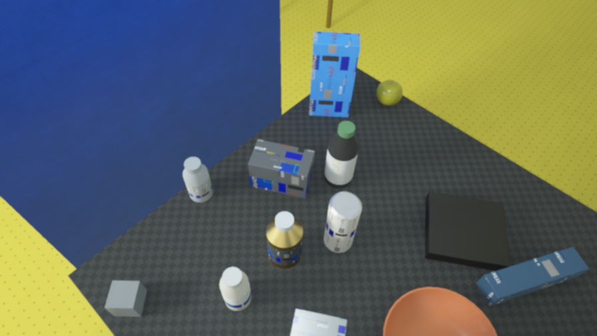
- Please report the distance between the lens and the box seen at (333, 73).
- 86.4 cm
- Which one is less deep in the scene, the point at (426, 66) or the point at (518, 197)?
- The point at (518, 197)
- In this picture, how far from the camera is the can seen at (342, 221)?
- 67.1 cm
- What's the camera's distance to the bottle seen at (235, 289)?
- 64.5 cm
